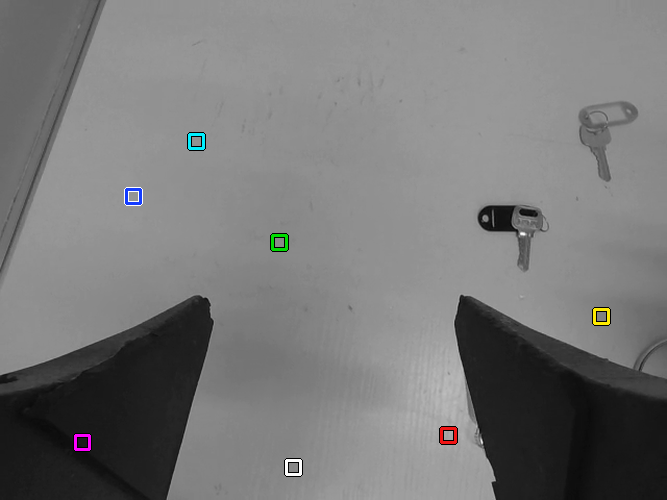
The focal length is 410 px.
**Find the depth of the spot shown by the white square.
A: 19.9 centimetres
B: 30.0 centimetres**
B

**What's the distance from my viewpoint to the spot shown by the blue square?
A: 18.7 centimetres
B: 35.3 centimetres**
B

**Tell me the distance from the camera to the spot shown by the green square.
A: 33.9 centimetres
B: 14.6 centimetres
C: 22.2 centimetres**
A

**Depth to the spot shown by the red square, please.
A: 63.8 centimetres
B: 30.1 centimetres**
B

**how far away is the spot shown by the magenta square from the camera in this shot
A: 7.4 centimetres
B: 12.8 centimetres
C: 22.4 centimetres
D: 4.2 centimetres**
A

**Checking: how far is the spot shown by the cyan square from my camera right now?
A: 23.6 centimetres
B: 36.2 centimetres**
B

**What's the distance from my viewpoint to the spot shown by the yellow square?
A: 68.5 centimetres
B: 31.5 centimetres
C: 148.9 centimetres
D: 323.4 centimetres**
B

